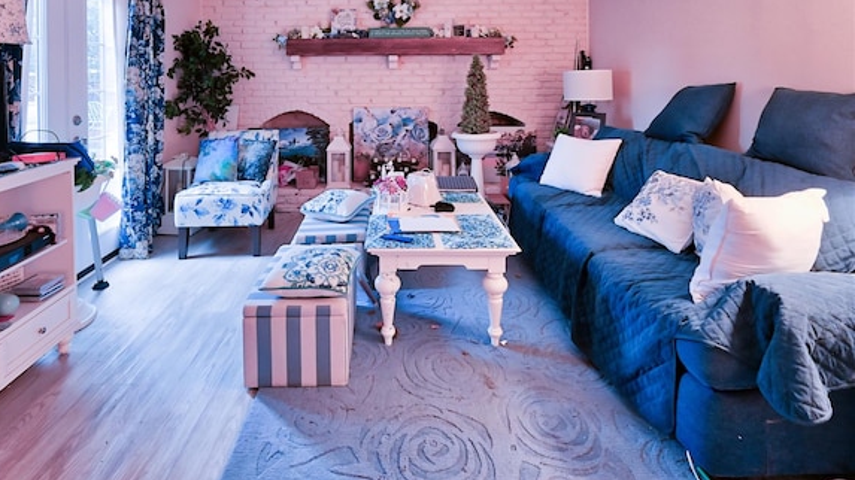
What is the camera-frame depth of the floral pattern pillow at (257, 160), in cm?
462.5
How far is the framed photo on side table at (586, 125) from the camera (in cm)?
507.8
